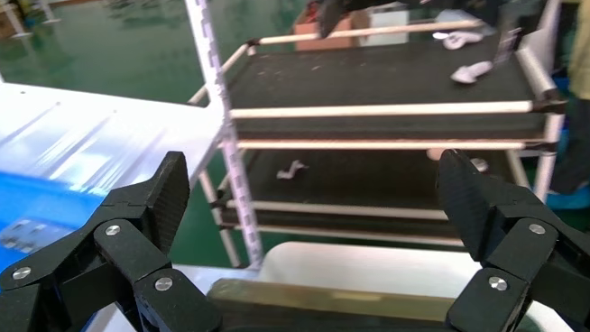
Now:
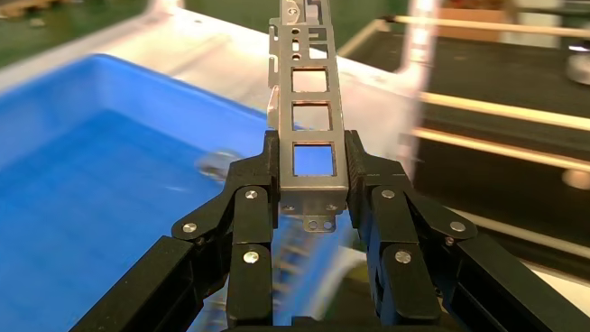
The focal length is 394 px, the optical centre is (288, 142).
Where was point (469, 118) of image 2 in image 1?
[321, 123]
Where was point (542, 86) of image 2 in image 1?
[383, 80]
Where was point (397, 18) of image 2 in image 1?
[262, 40]
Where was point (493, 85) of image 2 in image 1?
[343, 88]
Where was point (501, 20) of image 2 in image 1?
[349, 26]
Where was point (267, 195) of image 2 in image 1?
on the gripper
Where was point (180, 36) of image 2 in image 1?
[3, 111]
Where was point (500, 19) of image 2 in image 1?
[348, 26]
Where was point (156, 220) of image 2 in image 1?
out of view
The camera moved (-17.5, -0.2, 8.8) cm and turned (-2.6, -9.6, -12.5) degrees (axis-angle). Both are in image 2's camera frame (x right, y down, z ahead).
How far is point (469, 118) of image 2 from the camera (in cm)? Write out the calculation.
In image 1: (321, 123)
Lens distortion: small
With the camera's turn undone = (321, 123) rotated by (2.6, 9.6, 12.5) degrees = (394, 119)
Shift in x = 394 - 469 = -75 px
Pixels from centre = 394 - 288 = 106 px
Depth = (focal length * move right - pixels from centre * move ahead) / shift = (394 * (-17.5) - 106 * 8.8) / (-75) = (-6895 - 932.8) / (-75) = -7827.8 / (-75) = 104.4 cm
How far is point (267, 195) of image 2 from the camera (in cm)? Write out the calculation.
In image 1: it moves with the camera, so can't triangulate
Depth by eye ≈ 12.2 cm
